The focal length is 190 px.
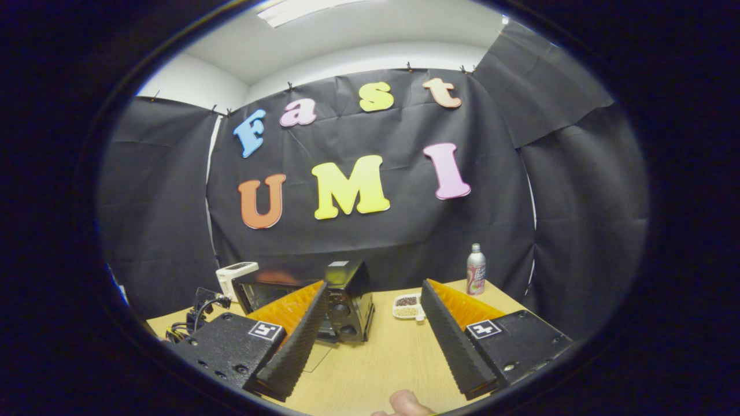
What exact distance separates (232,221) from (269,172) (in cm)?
42.6

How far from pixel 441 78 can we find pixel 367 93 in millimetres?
533

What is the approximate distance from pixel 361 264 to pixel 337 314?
0.676 feet

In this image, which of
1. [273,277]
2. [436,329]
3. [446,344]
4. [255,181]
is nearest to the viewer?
[446,344]

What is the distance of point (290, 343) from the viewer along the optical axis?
5.9 cm

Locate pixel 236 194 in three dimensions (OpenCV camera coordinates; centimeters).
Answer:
(-83.4, -12.5, 91.7)

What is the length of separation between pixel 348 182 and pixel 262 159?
0.567 metres

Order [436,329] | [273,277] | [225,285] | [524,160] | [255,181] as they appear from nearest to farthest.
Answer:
[436,329] < [273,277] < [225,285] < [524,160] < [255,181]

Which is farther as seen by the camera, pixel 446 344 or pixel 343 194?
pixel 343 194

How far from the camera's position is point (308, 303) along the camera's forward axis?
10.8 cm

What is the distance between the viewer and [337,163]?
87.1 cm

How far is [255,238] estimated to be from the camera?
888mm

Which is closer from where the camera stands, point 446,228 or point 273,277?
point 273,277

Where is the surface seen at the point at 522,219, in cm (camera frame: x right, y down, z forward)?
(77.5, 4.4, 71.3)

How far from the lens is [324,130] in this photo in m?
0.890

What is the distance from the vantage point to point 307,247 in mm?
859

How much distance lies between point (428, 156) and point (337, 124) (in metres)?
0.515

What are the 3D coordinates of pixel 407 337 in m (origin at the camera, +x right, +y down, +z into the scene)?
(0.090, 0.354, 0.358)

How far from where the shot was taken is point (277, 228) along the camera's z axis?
0.880 meters

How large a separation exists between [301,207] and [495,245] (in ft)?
3.208

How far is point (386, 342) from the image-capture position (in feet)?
1.138

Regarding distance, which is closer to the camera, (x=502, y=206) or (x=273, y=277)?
(x=273, y=277)

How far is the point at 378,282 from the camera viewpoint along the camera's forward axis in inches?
31.96
